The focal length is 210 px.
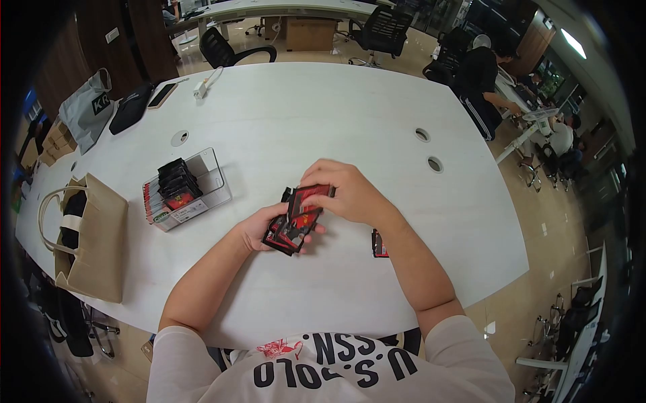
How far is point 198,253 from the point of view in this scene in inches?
13.98

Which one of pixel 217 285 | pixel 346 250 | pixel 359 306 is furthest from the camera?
pixel 346 250

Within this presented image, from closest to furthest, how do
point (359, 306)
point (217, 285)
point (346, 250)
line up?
point (217, 285) → point (359, 306) → point (346, 250)

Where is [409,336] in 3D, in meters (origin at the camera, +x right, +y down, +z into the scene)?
(0.247, 0.408, 0.484)

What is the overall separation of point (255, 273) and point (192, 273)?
128 millimetres

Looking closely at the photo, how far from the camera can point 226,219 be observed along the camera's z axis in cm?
41.4

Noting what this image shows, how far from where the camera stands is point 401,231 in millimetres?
309

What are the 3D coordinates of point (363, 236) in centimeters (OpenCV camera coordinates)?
(8.1, 8.0, 44.4)

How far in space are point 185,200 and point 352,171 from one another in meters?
0.331

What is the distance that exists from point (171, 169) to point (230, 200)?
0.521ft

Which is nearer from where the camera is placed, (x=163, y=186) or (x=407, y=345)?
(x=163, y=186)

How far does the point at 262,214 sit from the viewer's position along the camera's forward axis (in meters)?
0.349

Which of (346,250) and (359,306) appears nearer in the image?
(359,306)

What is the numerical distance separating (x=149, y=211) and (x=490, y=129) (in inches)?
88.25

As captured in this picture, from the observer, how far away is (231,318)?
325 millimetres

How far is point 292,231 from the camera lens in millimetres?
347

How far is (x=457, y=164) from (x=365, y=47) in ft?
6.346

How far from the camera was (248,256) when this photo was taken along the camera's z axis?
0.373 m

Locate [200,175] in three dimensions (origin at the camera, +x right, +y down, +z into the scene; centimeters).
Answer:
(-32.0, -6.4, 44.8)

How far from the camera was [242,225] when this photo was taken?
1.196 ft

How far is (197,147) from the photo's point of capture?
0.490 m

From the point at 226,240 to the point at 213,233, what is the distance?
67 millimetres

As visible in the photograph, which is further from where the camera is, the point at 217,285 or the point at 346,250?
the point at 346,250
